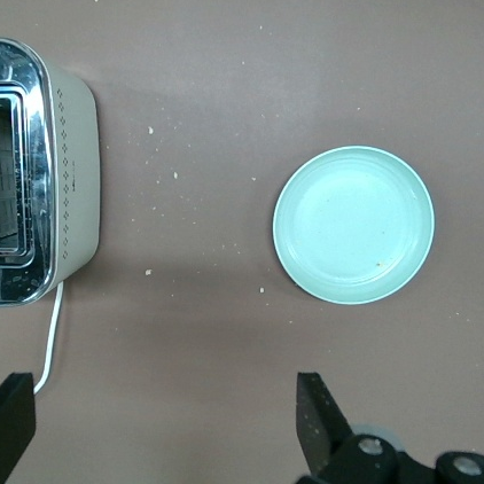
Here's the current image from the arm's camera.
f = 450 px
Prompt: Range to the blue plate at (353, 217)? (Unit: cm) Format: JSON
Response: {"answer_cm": 56}

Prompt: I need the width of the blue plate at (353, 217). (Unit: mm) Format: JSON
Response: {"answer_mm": 199}

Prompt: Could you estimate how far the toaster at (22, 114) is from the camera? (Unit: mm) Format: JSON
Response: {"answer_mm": 391}

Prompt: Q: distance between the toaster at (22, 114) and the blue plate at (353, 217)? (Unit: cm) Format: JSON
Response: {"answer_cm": 40}

